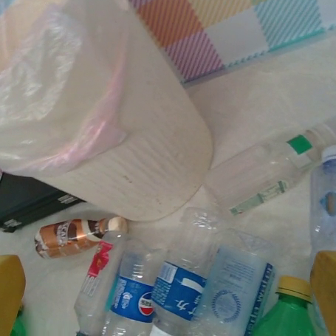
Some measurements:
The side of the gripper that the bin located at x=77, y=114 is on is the left.
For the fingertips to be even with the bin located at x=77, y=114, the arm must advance 185 mm.
